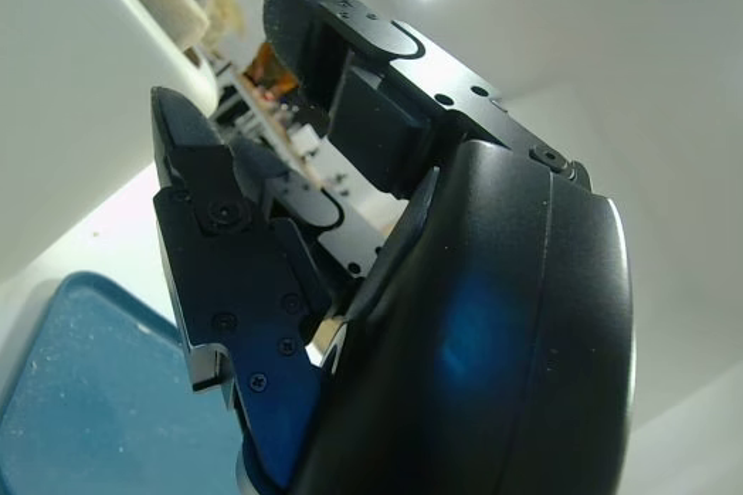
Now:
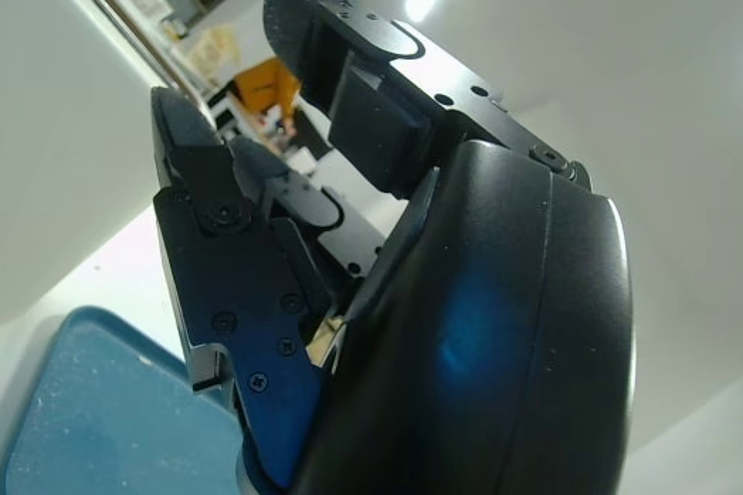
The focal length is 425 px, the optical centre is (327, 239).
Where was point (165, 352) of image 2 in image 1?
[163, 320]
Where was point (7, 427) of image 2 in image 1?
[0, 390]
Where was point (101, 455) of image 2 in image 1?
[97, 421]
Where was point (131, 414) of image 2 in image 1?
[128, 381]
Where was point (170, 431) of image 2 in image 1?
[169, 400]
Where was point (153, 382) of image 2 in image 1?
[152, 350]
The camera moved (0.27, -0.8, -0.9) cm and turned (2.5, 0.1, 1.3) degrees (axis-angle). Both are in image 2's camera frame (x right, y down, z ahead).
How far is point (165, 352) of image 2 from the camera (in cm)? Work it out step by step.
In image 1: (163, 320)
Lens distortion: small
Without the rotation = (163, 320) rotated by (-2.5, -0.1, -1.3) degrees = (163, 343)
Shift in y = 343 - 352 = -9 px, too small to triangulate
Depth by eye ≈ 33.3 cm
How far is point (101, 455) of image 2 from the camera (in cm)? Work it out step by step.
In image 1: (97, 421)
Lens distortion: small
Without the rotation = (97, 421) rotated by (-2.5, -0.1, -1.3) degrees = (96, 449)
Shift in y = 449 - 455 = -6 px, too small to triangulate
Depth by eye ≈ 23.0 cm
